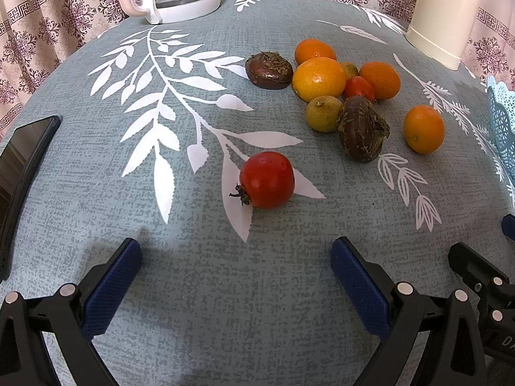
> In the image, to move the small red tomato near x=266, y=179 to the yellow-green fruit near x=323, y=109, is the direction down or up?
up
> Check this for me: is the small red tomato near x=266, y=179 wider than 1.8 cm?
yep
